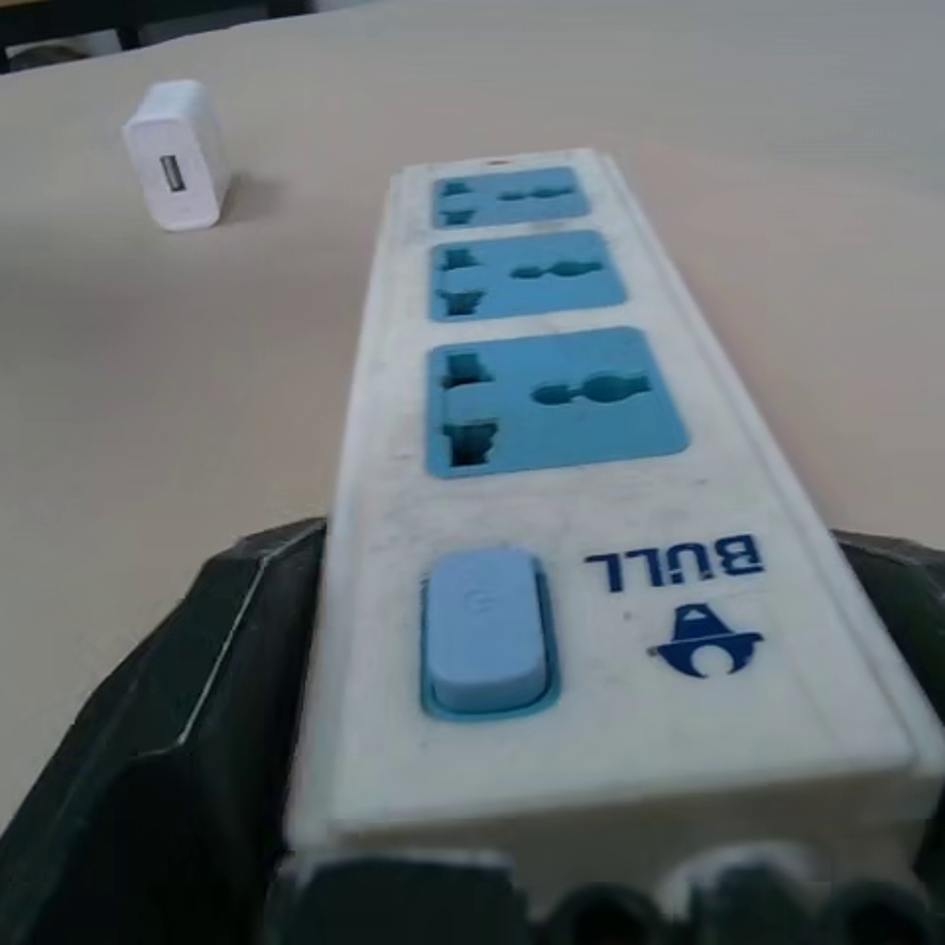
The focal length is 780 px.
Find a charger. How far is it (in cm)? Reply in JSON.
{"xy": [178, 156], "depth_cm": 26.8}
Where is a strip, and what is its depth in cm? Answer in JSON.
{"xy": [556, 475], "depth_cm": 9.0}
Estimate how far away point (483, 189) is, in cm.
17.0
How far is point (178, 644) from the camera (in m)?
0.066
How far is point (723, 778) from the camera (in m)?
0.062
